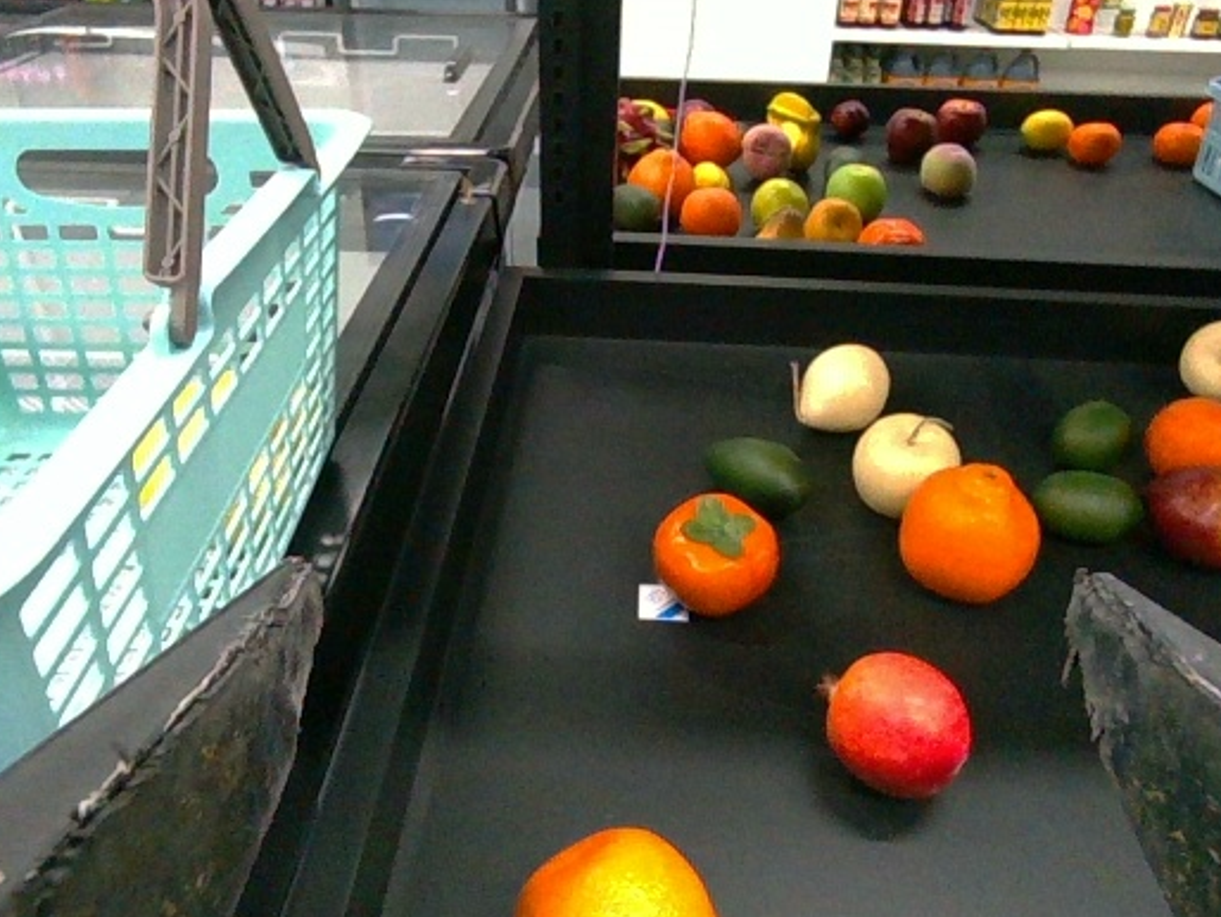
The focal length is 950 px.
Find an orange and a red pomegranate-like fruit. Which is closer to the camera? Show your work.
Orange: pixel (616, 903), depth: about 42.2 cm
Red pomegranate-like fruit: pixel (896, 721), depth: about 52.6 cm
Comparison: 42.2 < 52.6
Closer: orange
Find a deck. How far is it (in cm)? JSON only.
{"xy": [564, 625], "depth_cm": 66.8}
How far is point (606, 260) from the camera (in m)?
1.041
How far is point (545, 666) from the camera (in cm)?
63.6
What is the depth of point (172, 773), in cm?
7.4
